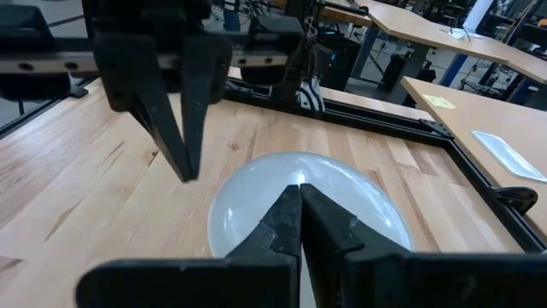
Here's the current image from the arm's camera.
1. Depth of the spot at (294, 19) from the viewer? Report lengths in inches.
About 7.9 in.
2. Is the spot at (381, 131) or is the spot at (185, 97) the farther one from the camera?
The spot at (381, 131) sits farther back.
3. whether the spot at (109, 77) is farther from the viewer than the spot at (469, 180)
Nope
4. what's the real distance the spot at (294, 19) to the spot at (469, 180)
Report lengths in inches.
Roughly 18.6 in.
5. Tell me the distance from the viewpoint to the spot at (511, 97). Report lengths in inches.
Roughly 103.3 in from the viewpoint.
6. How far away from the viewer does the spot at (432, 27) sit? Report lengths in inches.
Approximately 79.9 in.
7. Determine the distance from the spot at (511, 97) to the spot at (109, 77). Report lengths in inches.
That's roughly 136.6 in.
